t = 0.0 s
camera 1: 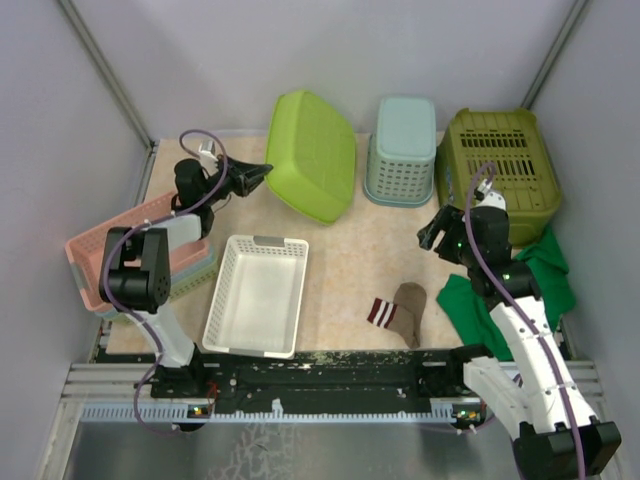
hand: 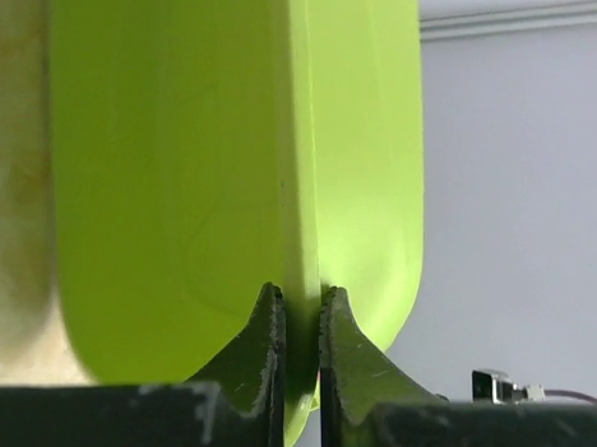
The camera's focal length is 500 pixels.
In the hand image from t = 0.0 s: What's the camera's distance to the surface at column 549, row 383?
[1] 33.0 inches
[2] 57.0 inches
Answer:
1
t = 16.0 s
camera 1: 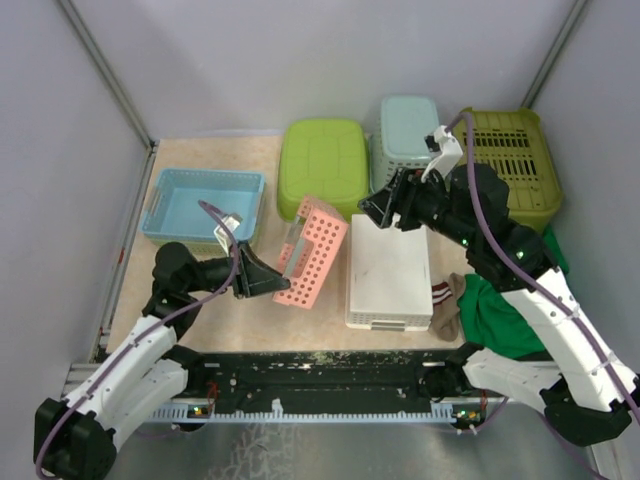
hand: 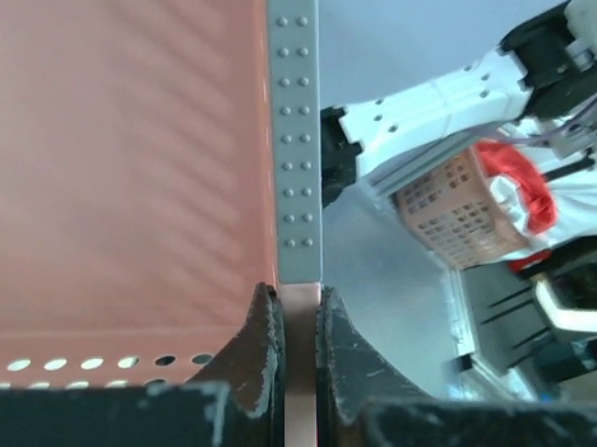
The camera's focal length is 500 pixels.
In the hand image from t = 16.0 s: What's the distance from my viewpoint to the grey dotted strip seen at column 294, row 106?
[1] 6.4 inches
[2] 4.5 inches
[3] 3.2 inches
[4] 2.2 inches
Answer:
2
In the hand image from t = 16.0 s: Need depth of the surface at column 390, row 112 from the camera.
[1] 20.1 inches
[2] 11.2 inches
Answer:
1
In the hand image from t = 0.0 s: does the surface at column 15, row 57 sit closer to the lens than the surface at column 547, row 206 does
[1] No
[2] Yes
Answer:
2
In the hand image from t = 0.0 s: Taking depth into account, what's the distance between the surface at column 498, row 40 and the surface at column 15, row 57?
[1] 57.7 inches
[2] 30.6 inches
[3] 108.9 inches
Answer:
2
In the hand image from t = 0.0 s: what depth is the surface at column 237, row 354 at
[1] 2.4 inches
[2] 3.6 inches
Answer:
2
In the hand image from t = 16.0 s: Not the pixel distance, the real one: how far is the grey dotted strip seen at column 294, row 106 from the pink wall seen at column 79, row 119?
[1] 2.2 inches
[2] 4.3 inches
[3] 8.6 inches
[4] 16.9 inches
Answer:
2
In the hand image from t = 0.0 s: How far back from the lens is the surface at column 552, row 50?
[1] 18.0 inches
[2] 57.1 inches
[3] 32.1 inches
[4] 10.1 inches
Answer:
3
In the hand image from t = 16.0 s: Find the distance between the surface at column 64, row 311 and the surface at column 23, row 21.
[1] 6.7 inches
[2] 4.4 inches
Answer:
2
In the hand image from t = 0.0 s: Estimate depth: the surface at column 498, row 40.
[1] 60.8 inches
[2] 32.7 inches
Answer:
2
